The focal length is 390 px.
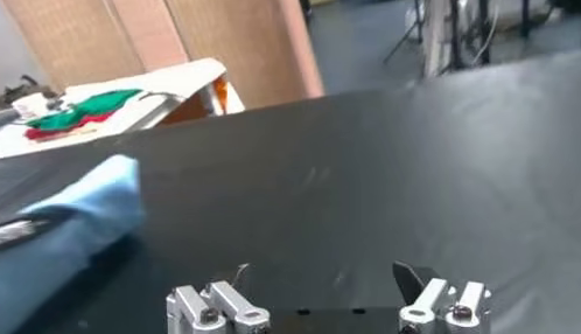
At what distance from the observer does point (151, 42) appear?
208.2 centimetres

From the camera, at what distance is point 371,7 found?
560.1 centimetres

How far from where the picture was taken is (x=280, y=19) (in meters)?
1.964

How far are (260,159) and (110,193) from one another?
0.206 m

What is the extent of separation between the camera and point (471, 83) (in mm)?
516

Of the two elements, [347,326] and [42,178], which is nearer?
[347,326]

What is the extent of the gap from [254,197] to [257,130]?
0.637ft

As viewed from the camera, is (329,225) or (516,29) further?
(516,29)

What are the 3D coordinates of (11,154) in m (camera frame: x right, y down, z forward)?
(-0.697, -0.030, 0.978)

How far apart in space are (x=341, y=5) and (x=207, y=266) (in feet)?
21.943

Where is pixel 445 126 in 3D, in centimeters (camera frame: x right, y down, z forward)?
(17.9, -4.6, 43.9)

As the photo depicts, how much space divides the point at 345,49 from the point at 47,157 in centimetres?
365.2

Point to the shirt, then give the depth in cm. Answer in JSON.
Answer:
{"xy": [57, 241], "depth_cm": 30.8}

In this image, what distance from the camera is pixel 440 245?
0.289 m

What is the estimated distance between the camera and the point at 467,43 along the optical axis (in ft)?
7.077

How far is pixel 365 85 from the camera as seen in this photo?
3.064m

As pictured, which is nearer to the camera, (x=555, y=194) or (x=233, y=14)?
(x=555, y=194)

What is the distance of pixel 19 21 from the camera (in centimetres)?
209.5
